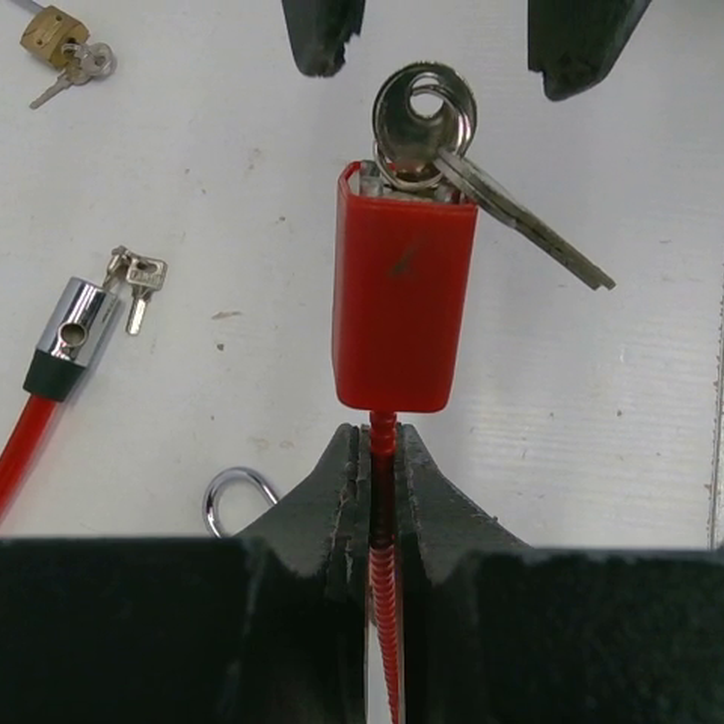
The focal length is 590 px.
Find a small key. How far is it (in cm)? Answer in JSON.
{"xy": [147, 272], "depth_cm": 30.5}
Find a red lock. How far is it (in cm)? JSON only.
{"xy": [404, 248], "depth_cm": 7.7}
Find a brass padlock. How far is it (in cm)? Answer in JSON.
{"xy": [53, 29], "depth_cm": 33.4}
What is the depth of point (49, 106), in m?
0.340
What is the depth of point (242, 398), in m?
0.288
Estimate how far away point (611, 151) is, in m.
0.285
